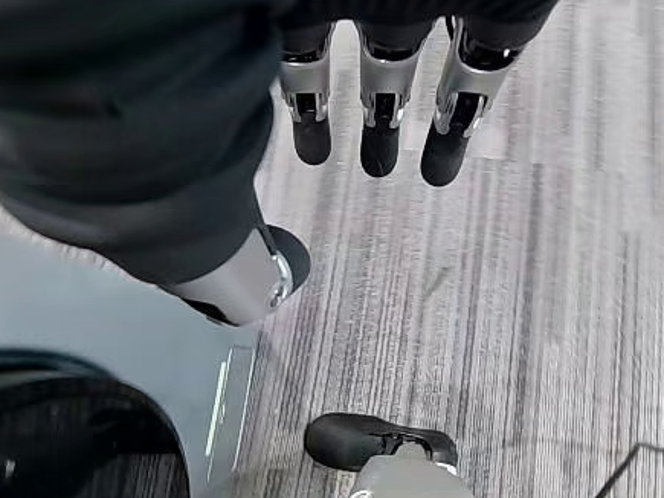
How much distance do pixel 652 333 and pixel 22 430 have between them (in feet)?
2.345

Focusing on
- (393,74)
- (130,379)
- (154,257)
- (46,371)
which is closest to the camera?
(154,257)

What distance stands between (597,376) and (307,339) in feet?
1.279

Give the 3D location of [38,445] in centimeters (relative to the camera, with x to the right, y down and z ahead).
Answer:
(-13.6, 9.1, 22.3)

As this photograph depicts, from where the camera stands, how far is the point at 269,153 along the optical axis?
2.374ft

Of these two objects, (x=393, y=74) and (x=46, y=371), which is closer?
(x=393, y=74)

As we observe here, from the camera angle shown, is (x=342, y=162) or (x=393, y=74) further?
(x=342, y=162)

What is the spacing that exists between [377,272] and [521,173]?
0.831 ft

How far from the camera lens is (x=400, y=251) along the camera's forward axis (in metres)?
0.681

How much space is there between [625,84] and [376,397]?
589 millimetres

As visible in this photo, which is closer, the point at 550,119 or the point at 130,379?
the point at 130,379

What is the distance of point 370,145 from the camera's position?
0.630 feet

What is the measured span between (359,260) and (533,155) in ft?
0.973

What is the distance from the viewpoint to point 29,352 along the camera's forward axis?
22.3cm

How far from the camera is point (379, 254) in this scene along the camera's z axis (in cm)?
68.0

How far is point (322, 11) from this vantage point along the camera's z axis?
78 millimetres

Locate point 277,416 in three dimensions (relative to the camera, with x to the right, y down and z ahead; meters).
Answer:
(-0.073, 0.223, 0.633)

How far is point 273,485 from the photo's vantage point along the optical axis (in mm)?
612

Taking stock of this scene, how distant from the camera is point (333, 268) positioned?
2.225 ft

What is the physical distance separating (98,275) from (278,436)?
0.423 meters

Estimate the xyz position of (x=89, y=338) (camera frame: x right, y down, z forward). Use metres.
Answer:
(-0.134, 0.049, 0.267)

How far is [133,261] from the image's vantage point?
7.5cm

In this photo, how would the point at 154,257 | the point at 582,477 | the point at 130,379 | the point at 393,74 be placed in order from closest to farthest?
the point at 154,257
the point at 393,74
the point at 130,379
the point at 582,477
